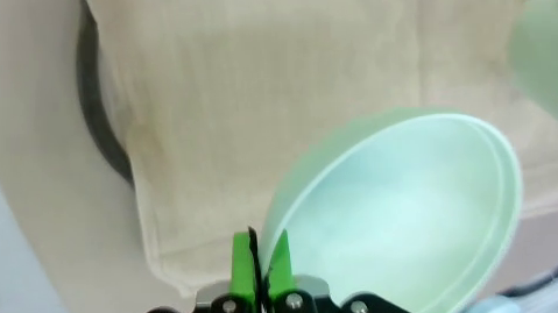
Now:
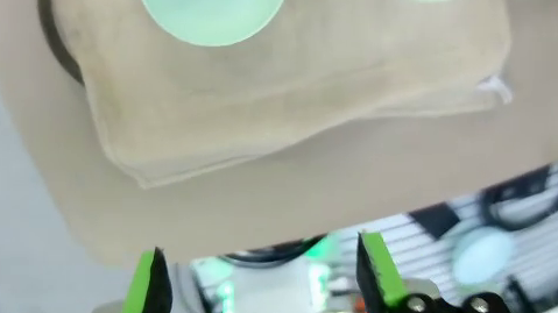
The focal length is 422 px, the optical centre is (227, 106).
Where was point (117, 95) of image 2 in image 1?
[183, 202]
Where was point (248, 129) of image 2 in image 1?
hidden
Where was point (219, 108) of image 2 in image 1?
hidden
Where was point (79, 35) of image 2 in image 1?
[138, 116]
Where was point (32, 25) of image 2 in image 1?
[63, 92]
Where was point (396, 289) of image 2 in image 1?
on the gripper
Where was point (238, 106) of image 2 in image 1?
hidden
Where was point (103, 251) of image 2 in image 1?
out of view
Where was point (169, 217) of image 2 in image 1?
out of view
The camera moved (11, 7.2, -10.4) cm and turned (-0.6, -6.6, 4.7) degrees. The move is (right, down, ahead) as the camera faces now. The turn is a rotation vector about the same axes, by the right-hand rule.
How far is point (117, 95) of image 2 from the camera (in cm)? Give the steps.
Match in image 1: (183, 202)
Lens distortion: small
With the camera's turn undone = (183, 202) rotated by (0.6, 6.6, -4.7) degrees = (240, 198)
Disparity in x = 240 - 117 = 123 px
Pixels from centre = 240 - 227 = 13 px
Depth = (focal length * move right - pixels from centre * move ahead) / disparity = (422 * 11 - 13 * (-10.4)) / 123 = (4642 - (-135.2)) / 123 = 4777.2 / 123 = 38.8 cm
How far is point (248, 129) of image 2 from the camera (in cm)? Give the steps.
Match in image 1: hidden, so can't triangulate
Depth ~ 39.9 cm
